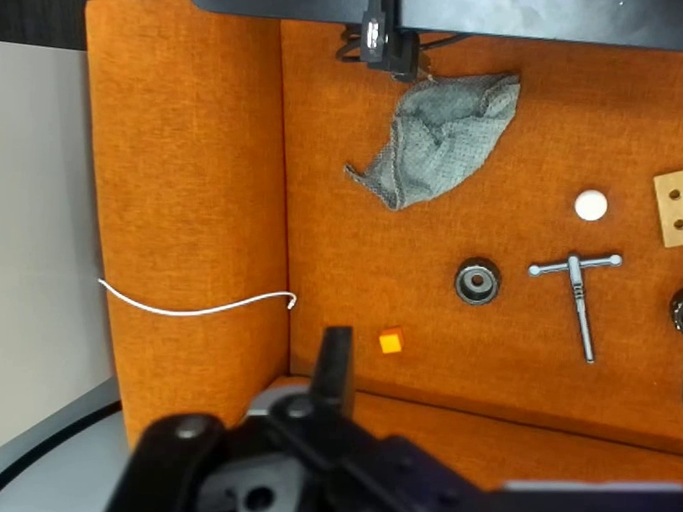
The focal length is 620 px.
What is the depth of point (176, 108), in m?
0.726
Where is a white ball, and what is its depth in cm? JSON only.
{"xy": [590, 206], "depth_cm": 73.7}
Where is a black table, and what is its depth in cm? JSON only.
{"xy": [543, 13], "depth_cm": 42.3}
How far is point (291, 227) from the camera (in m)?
0.876
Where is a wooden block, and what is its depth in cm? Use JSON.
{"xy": [677, 208], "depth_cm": 72.9}
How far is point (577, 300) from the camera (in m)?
0.785
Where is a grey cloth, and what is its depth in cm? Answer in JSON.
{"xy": [447, 138], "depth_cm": 74.9}
